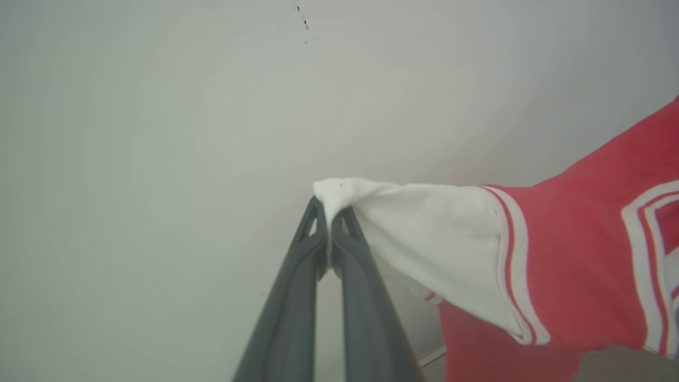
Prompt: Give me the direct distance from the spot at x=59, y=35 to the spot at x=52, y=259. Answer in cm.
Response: 29 cm

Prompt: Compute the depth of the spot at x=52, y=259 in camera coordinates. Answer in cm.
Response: 33 cm

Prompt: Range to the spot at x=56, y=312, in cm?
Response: 34 cm

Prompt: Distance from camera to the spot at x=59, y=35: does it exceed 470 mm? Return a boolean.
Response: False

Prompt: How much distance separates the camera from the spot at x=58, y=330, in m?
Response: 0.35 m

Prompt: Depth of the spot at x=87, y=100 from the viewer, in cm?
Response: 28 cm

